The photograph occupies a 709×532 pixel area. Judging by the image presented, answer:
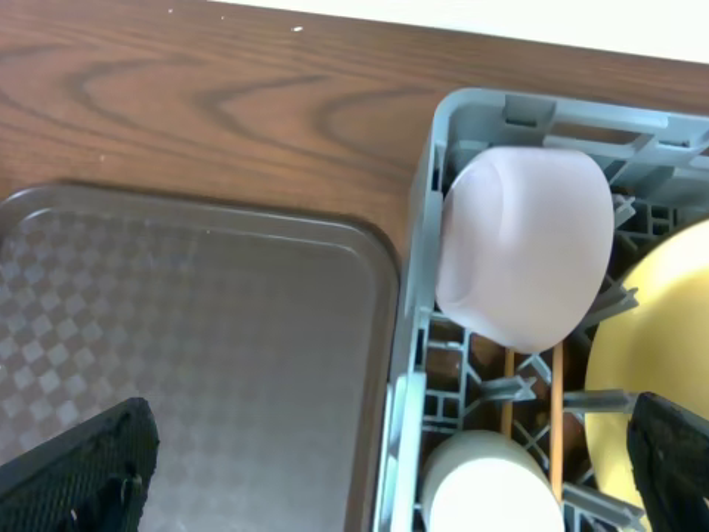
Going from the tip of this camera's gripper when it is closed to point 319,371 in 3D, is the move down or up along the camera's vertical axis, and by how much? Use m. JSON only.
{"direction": "down", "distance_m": 0.037}

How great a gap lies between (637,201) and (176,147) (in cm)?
35.3

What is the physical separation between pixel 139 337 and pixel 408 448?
0.210m

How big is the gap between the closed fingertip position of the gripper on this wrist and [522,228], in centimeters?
15.4

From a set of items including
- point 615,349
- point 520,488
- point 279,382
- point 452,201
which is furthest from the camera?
point 279,382

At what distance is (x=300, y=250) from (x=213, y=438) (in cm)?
13.8

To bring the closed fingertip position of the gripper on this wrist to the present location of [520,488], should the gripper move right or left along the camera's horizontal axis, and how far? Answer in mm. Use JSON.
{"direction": "right", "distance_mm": 67}

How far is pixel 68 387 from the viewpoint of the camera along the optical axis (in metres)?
0.327

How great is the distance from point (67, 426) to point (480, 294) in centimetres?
27.8

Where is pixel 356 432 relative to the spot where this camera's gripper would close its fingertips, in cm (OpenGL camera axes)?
(-0.4, -7.4, -21.9)

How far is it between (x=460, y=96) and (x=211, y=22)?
0.833 feet

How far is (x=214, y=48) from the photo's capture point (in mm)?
405

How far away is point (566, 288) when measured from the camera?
0.713ft

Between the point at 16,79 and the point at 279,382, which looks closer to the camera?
the point at 279,382

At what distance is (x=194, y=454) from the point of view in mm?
313

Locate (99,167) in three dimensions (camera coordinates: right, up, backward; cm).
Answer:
(-19.3, 7.5, -37.4)

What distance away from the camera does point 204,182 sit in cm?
36.9

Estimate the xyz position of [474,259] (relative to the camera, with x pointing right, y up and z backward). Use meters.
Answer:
(0.060, 0.003, -0.236)

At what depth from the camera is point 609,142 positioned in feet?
0.995

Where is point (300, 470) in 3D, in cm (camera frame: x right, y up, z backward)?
(-3.4, -13.1, -30.8)

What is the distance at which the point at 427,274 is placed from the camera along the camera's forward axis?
0.802 feet

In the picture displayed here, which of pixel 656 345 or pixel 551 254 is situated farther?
pixel 656 345

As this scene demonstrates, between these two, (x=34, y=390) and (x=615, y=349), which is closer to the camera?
(x=615, y=349)

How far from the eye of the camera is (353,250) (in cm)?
34.9

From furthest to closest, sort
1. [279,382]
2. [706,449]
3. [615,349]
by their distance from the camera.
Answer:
[279,382]
[615,349]
[706,449]

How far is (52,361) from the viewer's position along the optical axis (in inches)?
13.09

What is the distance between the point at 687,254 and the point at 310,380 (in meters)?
0.237
